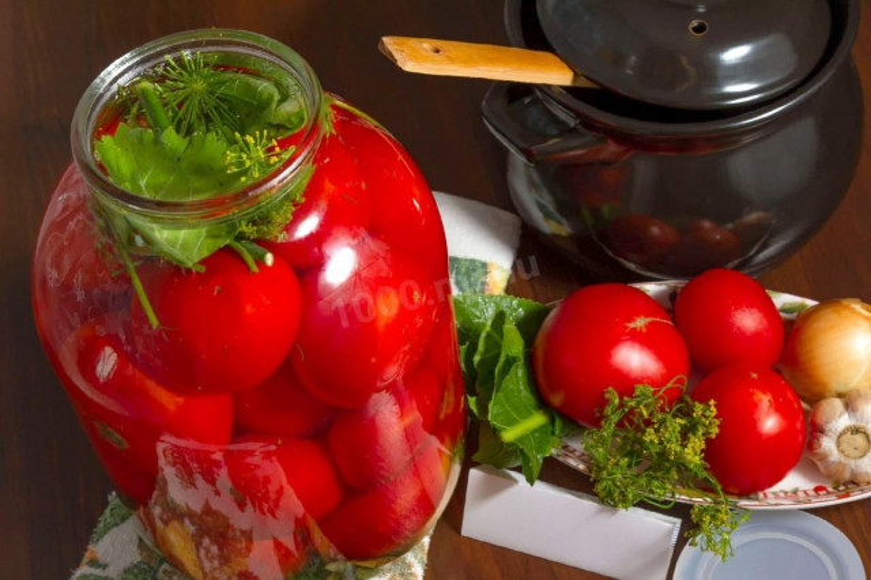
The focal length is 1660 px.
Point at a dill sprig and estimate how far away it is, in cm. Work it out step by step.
Pixel: (662, 462)
Edge pixels: (606, 394), (731, 553)
Span in pixels = √((731 - 606)² + (553 - 394)²) = 202 px
Actual span ≈ 8.8 cm
Distance from the camera = focal length · actual span / span in pixels = 1660 · 8.8 / 202 = 72.3 cm
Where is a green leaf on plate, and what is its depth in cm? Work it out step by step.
Pixel: (505, 381)
Edge pixels: (487, 296), (530, 482)
Span in pixels = √((530 - 487)² + (482 - 296)²) = 191 px
Actual span ≈ 8.7 cm
Distance from the camera = focal length · actual span / span in pixels = 1660 · 8.7 / 191 = 75.6 cm
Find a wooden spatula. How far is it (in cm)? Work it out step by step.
Pixel: (479, 61)
Edge pixels: (379, 48), (596, 86)
Span in pixels = √((596 - 379)² + (86 - 48)²) = 220 px
Actual span ≈ 9.7 cm
Distance from the camera = focal length · actual span / span in pixels = 1660 · 9.7 / 220 = 73.2 cm
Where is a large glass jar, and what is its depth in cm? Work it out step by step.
Pixel: (249, 312)
Edge pixels: (163, 38), (335, 565)
Span in pixels = √((335 - 163)² + (565 - 38)²) = 554 px
Actual span ≈ 20.7 cm
Distance from the camera = focal length · actual span / span in pixels = 1660 · 20.7 / 554 = 62.0 cm
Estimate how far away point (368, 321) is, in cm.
62.0
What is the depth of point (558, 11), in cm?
76.1
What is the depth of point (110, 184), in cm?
57.3
